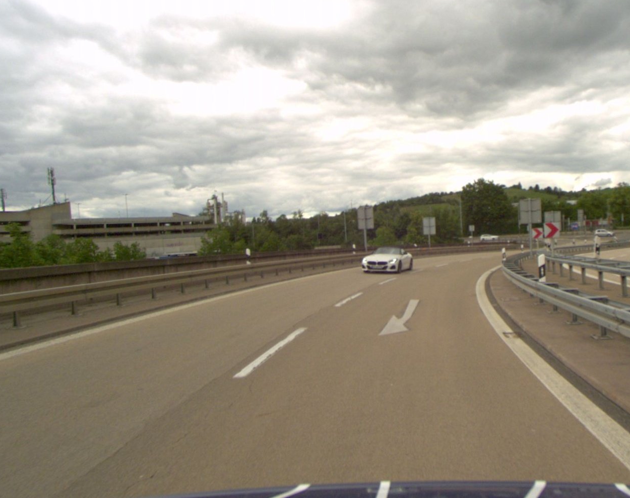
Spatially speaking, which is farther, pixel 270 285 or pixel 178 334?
pixel 270 285

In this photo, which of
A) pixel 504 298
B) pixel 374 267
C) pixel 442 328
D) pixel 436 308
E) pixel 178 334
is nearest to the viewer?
pixel 442 328

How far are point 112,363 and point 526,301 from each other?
30.0ft

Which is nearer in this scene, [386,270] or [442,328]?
[442,328]

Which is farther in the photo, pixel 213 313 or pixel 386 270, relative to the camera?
pixel 386 270

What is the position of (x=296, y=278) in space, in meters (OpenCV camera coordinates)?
(-0.58, 1.26, 19.89)

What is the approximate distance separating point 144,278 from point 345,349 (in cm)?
850

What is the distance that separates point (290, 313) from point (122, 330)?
3.49 m

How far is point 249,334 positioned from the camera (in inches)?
344

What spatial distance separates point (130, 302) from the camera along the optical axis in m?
13.3

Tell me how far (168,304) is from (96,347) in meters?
4.46

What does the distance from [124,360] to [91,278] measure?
5.65m

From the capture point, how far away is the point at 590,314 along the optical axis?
5.65 metres

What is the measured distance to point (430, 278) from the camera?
750 inches

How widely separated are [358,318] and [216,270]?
28.6 feet

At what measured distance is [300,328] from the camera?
9180mm

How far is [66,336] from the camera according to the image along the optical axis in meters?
8.83

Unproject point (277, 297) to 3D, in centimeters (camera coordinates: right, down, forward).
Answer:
(-97, 149, 1426)

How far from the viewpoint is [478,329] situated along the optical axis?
8.25 meters

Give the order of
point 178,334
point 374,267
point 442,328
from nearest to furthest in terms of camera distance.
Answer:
point 442,328 < point 178,334 < point 374,267

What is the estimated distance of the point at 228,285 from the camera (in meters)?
16.6

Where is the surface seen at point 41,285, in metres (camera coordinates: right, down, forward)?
(-5.61, 0.77, 10.73)

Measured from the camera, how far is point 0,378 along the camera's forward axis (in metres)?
6.50
